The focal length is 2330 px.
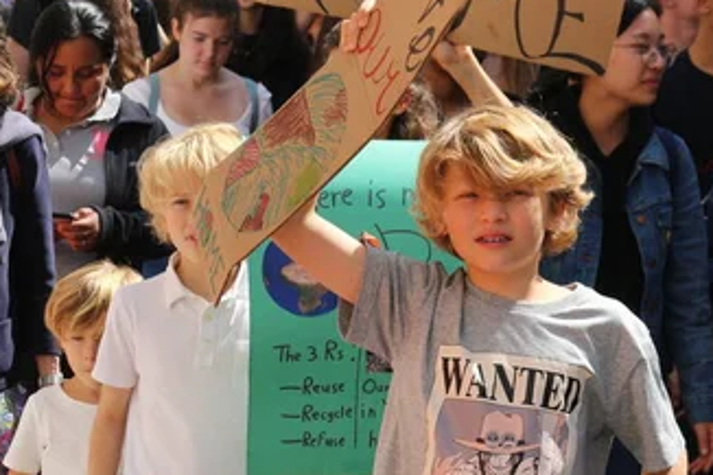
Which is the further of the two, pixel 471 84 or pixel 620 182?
pixel 620 182

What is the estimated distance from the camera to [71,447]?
543 cm

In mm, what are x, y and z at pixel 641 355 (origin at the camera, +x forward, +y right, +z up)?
(3943, 483, -200)

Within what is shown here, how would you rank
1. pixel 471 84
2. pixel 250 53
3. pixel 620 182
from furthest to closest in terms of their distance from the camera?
pixel 250 53 → pixel 620 182 → pixel 471 84

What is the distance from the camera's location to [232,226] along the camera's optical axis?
3.75 m

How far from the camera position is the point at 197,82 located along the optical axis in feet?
22.4

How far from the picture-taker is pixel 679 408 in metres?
6.05

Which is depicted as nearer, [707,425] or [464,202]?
[464,202]

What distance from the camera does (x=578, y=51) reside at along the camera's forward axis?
4.80 metres

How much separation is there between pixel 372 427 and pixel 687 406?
3.94ft

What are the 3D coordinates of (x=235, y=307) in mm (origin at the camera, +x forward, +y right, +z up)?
(4995, -260, -150)

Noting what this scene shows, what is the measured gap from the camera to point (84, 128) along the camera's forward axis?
21.3 feet

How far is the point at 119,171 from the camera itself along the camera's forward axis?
647cm

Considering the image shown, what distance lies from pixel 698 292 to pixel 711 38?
1723mm

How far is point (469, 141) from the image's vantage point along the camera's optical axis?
3850 mm

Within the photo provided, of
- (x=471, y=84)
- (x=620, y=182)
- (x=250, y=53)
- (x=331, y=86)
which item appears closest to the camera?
(x=331, y=86)

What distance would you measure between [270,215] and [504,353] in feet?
1.62

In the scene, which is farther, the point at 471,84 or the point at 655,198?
the point at 655,198

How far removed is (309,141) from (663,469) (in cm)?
89

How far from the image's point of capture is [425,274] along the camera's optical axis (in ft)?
13.0

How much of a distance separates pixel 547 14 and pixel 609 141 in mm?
875

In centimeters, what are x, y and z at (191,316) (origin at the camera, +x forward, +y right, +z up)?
(493, -35, -17)

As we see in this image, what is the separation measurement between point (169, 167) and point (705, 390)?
59.1 inches
